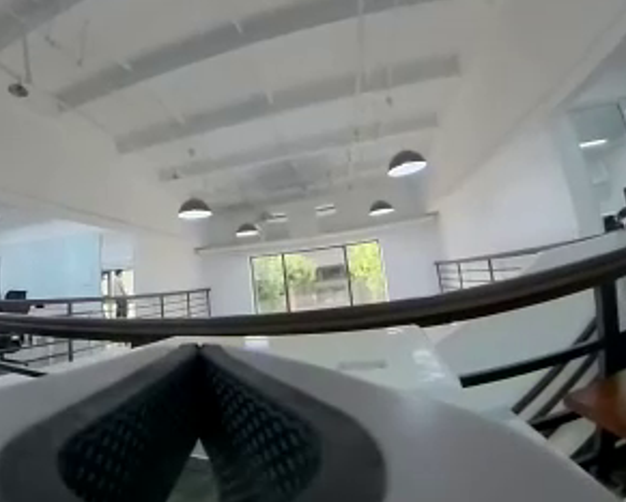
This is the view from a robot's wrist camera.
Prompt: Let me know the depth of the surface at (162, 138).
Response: Estimated at 445.2cm.

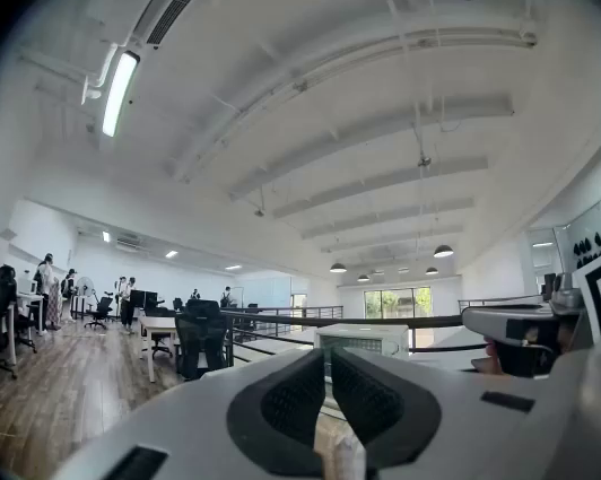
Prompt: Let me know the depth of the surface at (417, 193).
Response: Estimated at 361.3cm.

